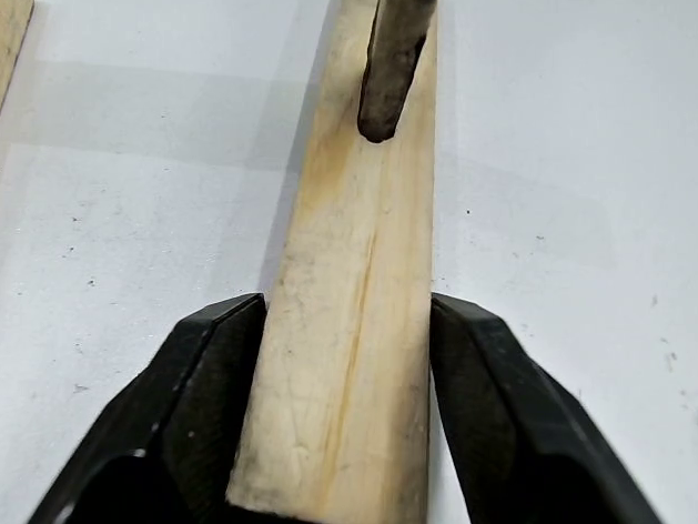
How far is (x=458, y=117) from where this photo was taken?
138mm

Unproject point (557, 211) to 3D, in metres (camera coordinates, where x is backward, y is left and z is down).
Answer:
(-0.126, -0.077, -0.018)

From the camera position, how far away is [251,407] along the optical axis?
73 millimetres

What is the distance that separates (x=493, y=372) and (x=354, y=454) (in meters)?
0.034

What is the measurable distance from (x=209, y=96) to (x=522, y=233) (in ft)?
0.417

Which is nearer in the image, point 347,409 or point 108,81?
point 347,409

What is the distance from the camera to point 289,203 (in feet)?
0.389

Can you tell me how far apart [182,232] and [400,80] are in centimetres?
8.0

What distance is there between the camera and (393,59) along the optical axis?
8.2cm

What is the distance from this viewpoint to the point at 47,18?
0.141 m

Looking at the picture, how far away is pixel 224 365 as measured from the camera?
0.227 ft

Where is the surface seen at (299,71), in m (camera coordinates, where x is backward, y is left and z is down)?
(-0.140, 0.020, -0.076)

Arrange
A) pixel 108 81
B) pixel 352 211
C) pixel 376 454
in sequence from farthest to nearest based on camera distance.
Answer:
pixel 108 81 > pixel 352 211 > pixel 376 454

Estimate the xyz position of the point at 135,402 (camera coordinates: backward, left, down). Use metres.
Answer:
(-0.055, 0.036, 0.024)

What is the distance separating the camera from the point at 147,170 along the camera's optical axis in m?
0.119

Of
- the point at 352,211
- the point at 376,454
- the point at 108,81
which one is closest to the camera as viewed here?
the point at 376,454

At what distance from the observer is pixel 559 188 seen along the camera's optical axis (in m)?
0.130

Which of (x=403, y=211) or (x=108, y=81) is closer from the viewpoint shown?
(x=403, y=211)

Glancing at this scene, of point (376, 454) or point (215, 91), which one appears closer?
point (376, 454)

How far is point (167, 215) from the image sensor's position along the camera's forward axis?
0.113 meters

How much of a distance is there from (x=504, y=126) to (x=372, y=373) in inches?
4.56

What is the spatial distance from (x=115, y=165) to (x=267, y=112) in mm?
57

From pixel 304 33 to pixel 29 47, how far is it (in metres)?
0.111
